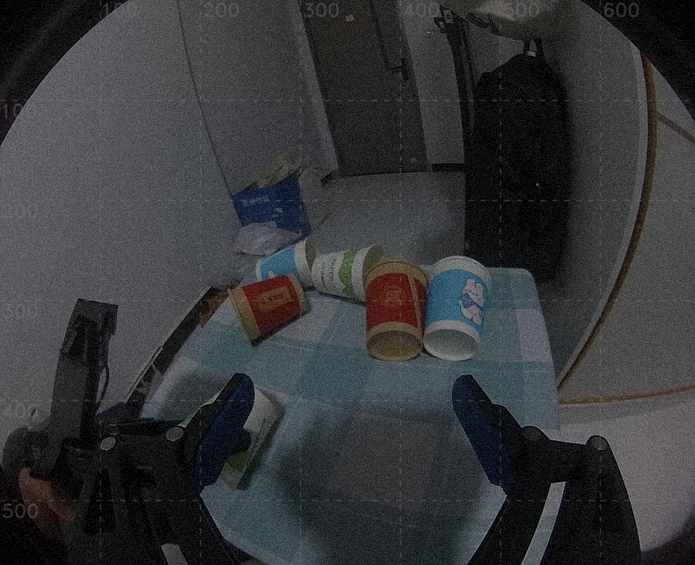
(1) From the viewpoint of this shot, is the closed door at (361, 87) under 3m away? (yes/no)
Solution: yes
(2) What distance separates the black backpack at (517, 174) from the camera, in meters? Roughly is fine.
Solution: roughly 0.3m
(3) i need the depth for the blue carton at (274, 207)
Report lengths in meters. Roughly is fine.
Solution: roughly 1.2m
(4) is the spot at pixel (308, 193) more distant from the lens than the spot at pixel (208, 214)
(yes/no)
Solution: yes
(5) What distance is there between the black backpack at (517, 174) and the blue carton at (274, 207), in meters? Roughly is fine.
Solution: roughly 1.1m
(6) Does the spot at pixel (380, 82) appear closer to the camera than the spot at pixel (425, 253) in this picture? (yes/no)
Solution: no
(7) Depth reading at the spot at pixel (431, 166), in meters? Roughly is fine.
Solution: roughly 2.1m
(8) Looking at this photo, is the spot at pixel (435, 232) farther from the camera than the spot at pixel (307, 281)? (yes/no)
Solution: yes
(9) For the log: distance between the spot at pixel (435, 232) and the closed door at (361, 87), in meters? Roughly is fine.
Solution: roughly 1.6m
